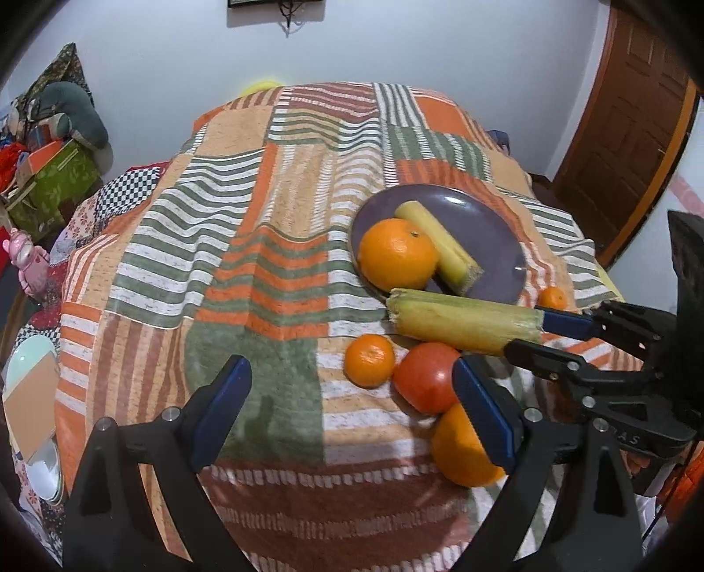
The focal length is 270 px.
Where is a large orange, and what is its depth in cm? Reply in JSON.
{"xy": [397, 255], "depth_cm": 20.5}
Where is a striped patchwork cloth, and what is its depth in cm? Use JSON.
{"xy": [233, 259], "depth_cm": 23.5}
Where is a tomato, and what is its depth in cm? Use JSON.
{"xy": [423, 374], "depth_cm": 15.6}
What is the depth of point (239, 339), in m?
0.18
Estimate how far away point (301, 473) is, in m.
0.13
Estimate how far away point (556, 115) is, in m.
1.25
